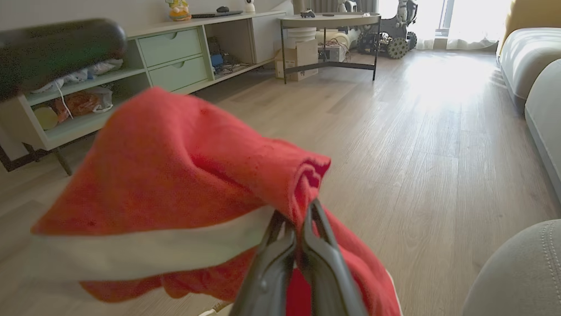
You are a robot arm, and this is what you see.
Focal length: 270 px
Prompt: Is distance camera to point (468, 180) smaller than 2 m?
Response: Yes.

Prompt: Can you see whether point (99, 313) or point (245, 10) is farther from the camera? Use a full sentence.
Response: Seen from the camera, of point (99, 313) and point (245, 10) the further one is point (245, 10).

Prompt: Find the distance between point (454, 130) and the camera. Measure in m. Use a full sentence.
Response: From where the picture was taken, point (454, 130) is about 1.35 m away.

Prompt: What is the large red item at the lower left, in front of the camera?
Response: A red and white cloth

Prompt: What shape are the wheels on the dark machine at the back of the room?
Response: Round

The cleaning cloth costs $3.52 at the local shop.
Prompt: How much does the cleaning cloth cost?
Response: $3.52

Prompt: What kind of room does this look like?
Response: A living room

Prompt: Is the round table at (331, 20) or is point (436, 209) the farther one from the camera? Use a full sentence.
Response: Ranking the round table at (331, 20) and point (436, 209) by depth, the farther comes out as the round table at (331, 20).

